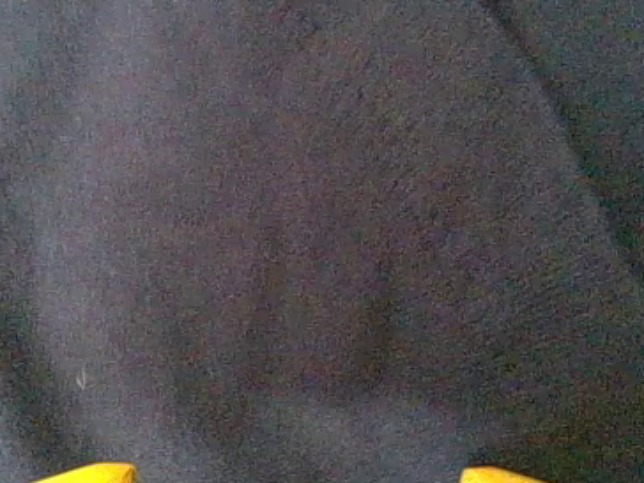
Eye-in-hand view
**Distance from camera to pixel 225,391: does it exceed 25 cm?**
no

**how far away is pixel 229,27 from pixel 390,214
Tell me briefly.**
Around 3.9 cm.

**i need the depth for pixel 229,27
Tell me briefly.**
Somewhere near 10.6 cm.

**What distance separates pixel 390,214 from the camera? Tell me briefly.**
I'd estimate 9.6 cm.

**What's the z-distance of pixel 551,64 from the camera? Tell me briefly.**
Its depth is about 8.9 cm.

**Say which is more distant from the camera: pixel 167,131 or pixel 549,68. Tell me briefly.**
The more distant is pixel 167,131.

